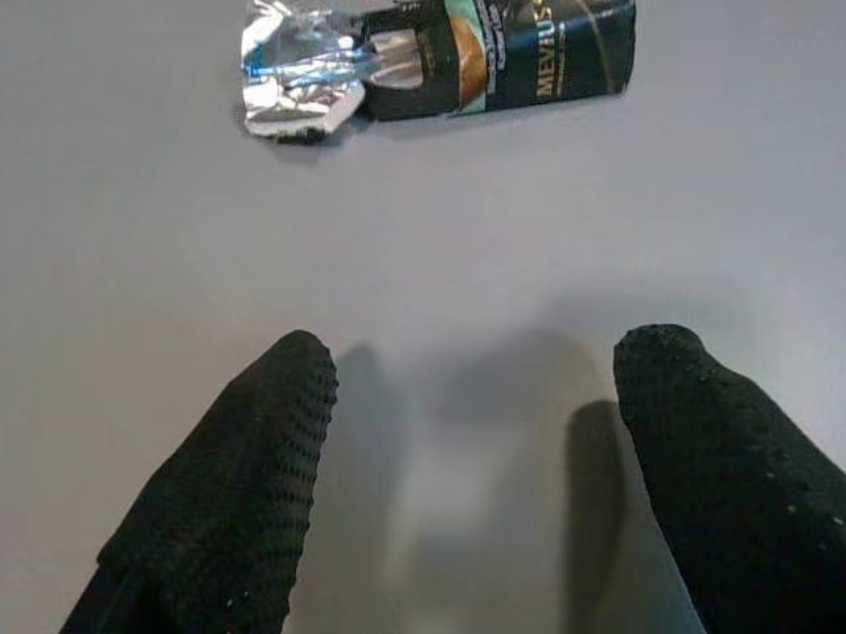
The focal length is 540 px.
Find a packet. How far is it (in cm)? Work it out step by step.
Position in the image: (436, 58)
Edges: (241, 70), (632, 70)
Size in pixels = 632 − 241 = 391 px
True size ≈ 12.7 cm
Depth = focal length × true size / size in pixels = 540 × 12.7 / 391 = 17.5 cm
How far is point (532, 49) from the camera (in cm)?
15.9
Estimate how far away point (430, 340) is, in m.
0.120
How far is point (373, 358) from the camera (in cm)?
11.9
